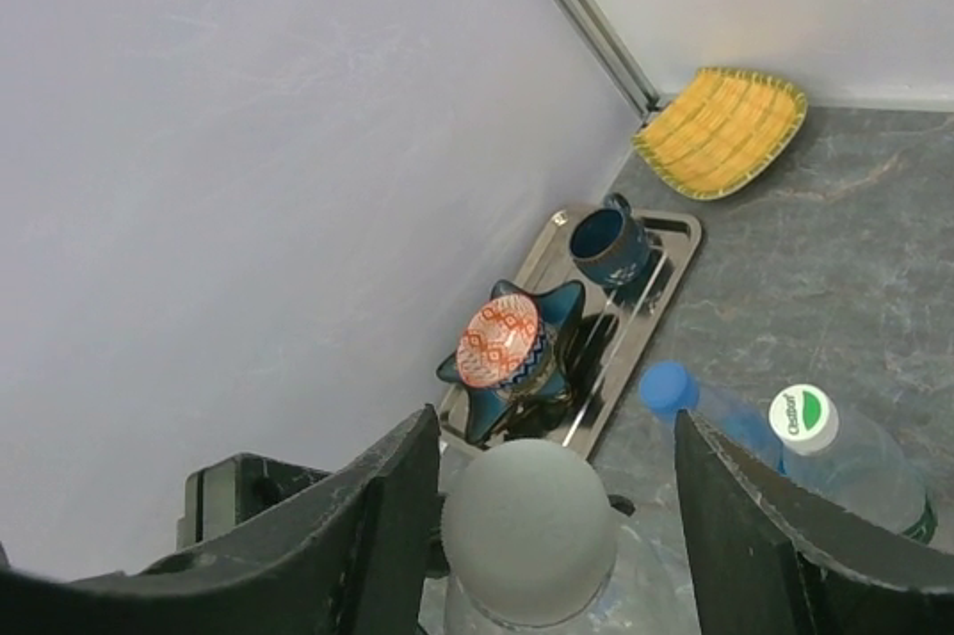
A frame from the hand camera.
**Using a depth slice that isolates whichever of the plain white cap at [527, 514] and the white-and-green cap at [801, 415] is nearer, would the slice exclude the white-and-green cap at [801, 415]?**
Yes.

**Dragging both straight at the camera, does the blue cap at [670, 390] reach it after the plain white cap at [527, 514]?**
Yes.

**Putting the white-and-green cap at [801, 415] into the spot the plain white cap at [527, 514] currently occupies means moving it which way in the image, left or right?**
Left.

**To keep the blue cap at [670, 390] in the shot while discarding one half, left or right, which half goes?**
Left.

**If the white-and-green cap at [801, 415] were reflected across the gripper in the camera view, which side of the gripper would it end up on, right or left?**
Left.

